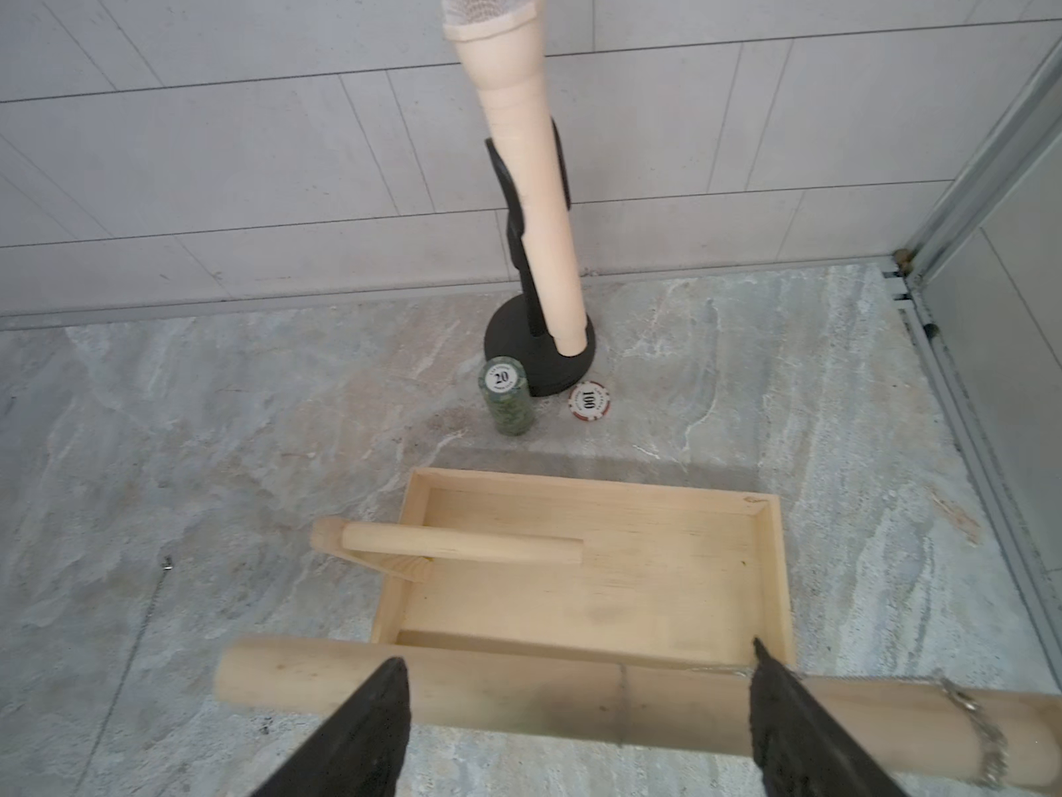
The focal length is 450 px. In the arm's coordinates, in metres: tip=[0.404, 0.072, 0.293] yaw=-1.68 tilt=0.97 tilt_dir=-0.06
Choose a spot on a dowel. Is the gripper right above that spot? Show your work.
Dowel: pixel (509, 690)
Going straight down, the gripper lands at: (584, 680)
Gap right in the image: about -0.021 m
Gap up in the image: about -0.002 m
Image right, in the arm's axes = (cos(yaw), sin(yaw)) = (cos(-1.68), sin(-1.68)) = (-0.109, -0.994)
Image up, in the arm's axes = (-sin(yaw), cos(yaw)) = (0.994, -0.109)
Move = gap right * image right + gap up * image up = -0.021 * (-0.109, -0.994) + (-0.002) * (0.994, -0.109) = (0.000, 0.021) m
Target = tip + move = (0.404, 0.072) + (0.000, 0.021) = (0.404, 0.093) m
Distance to move = sqrt(0.000^2 + 0.021^2) = 0.021 m
Lined up (within 0.02 m)? 0.021 >= 0.02, so no
